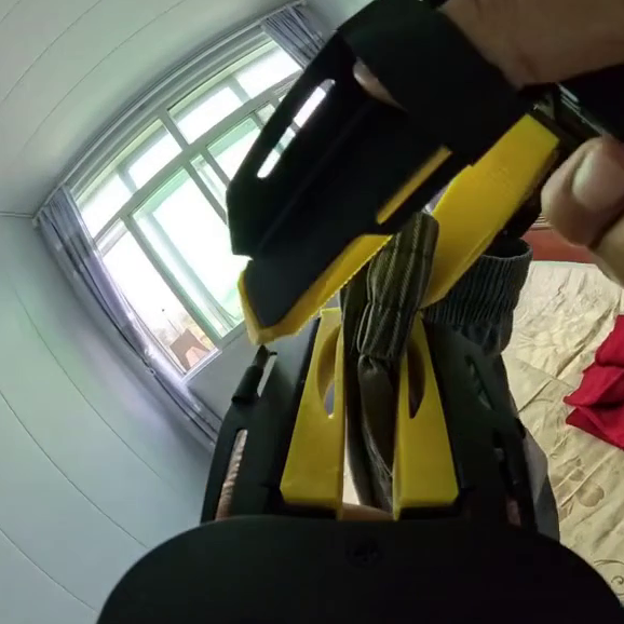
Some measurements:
Prompt: From the camera, how far is the point at (541, 387) in meters? Return JSON.
Response: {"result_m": 0.96}

Prompt: Quick one: depth of the point at (187, 475) in meters? Return JSON.
Response: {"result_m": 2.13}

Prompt: Please verify whether the lens is less than 1 m from the point at (295, 54). Return JSON.
Response: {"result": false}

Prompt: How far would I have to move to get from the point at (168, 85) to the point at (295, 54) in a straight line in meters? Return JSON.
Response: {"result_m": 1.09}

Prompt: Give me the depth of the point at (180, 436). I need it in meters. Return JSON.
Response: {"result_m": 2.40}

Prompt: Camera distance of the point at (168, 85) in meters? Return JSON.
Response: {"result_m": 2.03}

